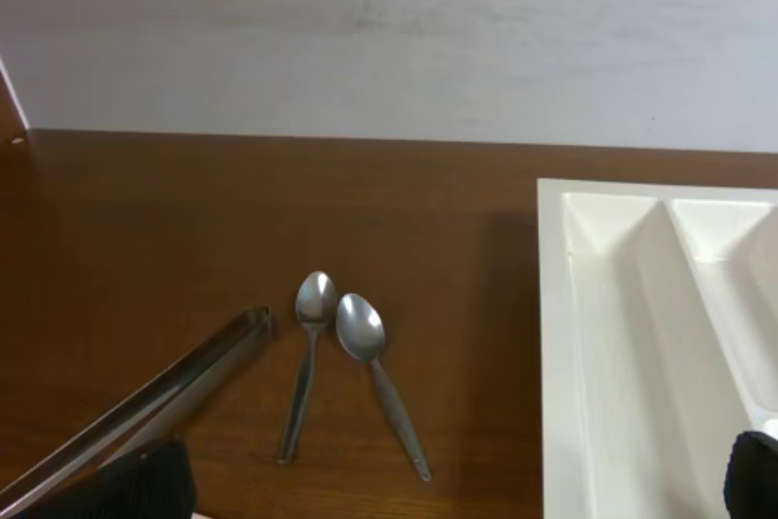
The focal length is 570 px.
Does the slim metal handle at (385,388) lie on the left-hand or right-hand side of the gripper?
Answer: Left
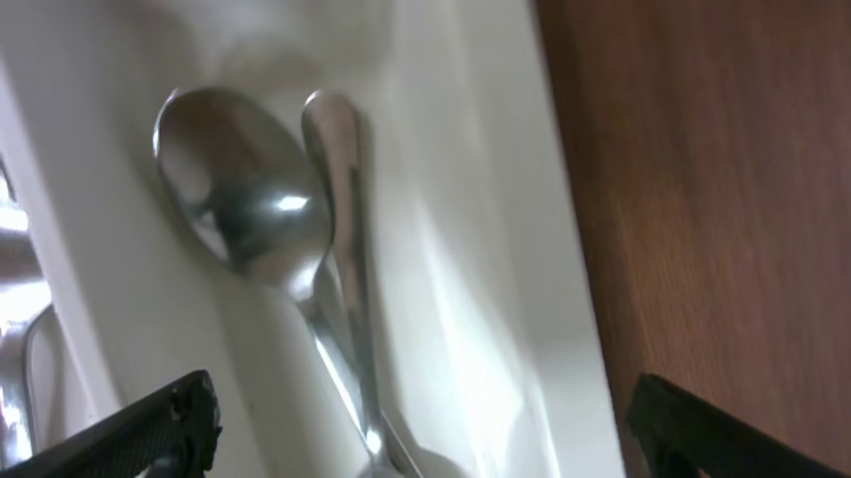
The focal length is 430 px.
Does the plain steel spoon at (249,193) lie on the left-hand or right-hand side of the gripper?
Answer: Left
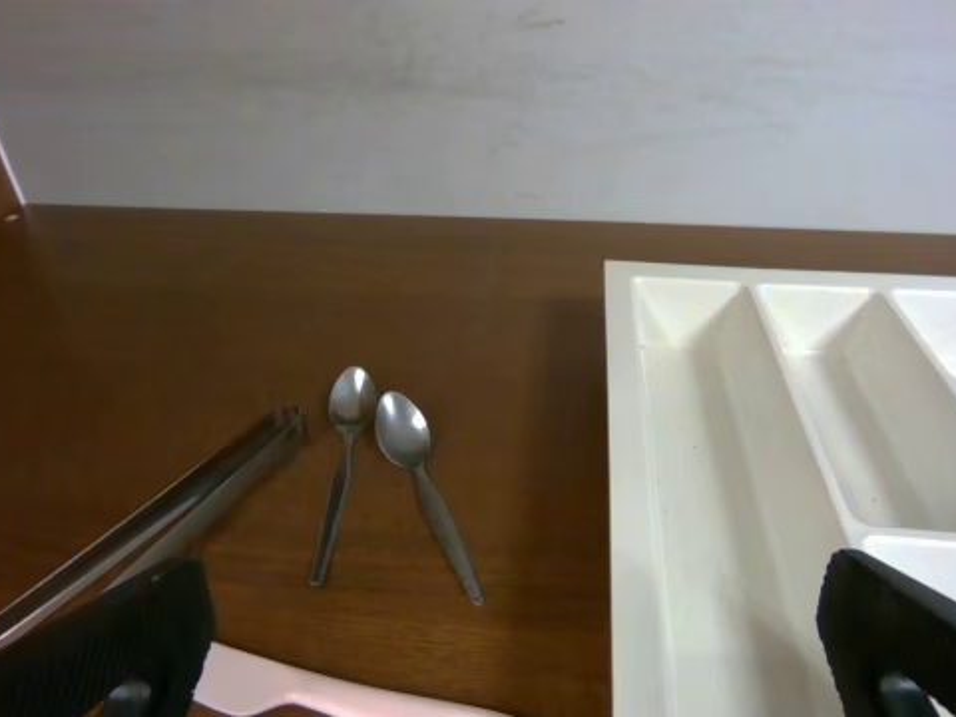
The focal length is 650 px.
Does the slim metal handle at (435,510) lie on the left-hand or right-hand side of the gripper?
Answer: Left
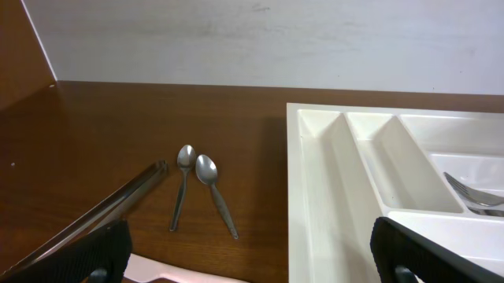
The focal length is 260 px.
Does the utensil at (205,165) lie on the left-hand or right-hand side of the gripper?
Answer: Left
